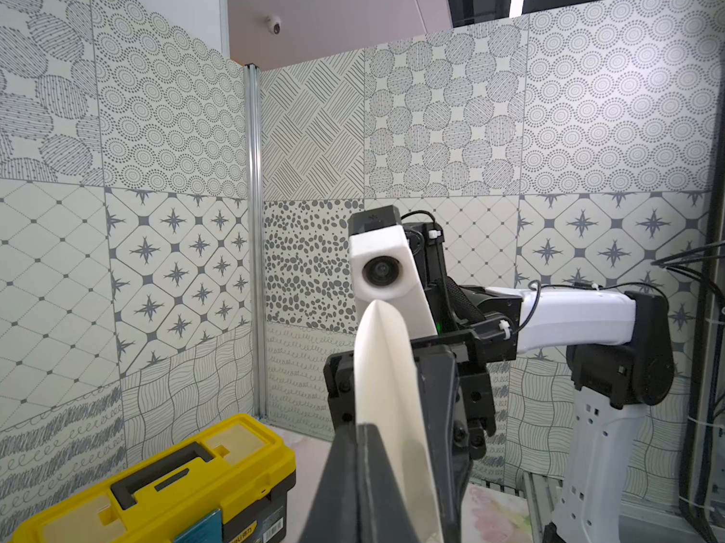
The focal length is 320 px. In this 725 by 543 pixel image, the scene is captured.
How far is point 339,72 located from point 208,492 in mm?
862

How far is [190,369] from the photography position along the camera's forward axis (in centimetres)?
78.0

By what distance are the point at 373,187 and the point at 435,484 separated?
74.7 cm

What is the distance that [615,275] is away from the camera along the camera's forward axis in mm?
675

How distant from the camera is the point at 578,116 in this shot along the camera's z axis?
0.652 meters

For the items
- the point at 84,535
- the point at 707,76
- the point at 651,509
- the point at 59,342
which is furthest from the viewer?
the point at 651,509

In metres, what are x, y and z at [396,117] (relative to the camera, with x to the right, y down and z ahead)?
(0.080, -0.349, 0.774)

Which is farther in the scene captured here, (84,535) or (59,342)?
(59,342)

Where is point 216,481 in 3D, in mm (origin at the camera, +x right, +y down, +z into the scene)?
(-221, 296, 495)

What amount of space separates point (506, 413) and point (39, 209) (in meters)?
0.974

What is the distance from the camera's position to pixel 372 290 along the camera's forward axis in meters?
0.177

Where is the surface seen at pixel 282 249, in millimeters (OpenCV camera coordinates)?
(-236, -62, 949)

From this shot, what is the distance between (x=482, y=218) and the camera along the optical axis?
0.740 meters

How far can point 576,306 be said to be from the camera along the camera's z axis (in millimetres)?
350

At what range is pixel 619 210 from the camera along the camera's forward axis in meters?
0.656

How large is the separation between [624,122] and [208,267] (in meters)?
0.956

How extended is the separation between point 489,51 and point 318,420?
3.243ft

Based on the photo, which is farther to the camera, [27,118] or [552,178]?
[552,178]

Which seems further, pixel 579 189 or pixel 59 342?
pixel 579 189

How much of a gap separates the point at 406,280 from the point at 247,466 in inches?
19.48

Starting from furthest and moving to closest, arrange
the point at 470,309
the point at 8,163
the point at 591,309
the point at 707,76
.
1. the point at 707,76
2. the point at 8,163
3. the point at 591,309
4. the point at 470,309

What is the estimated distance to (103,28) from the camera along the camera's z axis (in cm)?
55.5

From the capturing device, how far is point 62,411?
0.532m
